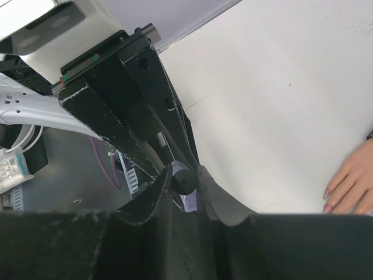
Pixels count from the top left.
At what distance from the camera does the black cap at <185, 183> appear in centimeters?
The depth is 12.7 centimetres.

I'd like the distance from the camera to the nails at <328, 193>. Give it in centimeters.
40.2 centimetres, roughly.

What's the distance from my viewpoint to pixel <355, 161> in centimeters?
Approximately 38.8 centimetres.

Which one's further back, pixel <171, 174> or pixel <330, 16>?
Pixel <330, 16> is the more distant one.

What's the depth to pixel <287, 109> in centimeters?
Roughly 47.9 centimetres from the viewpoint.

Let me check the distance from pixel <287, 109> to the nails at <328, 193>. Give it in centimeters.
They're about 18.2 centimetres apart.

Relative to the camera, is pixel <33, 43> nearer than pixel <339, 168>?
Yep.

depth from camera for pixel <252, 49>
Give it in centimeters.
Around 55.3 centimetres.

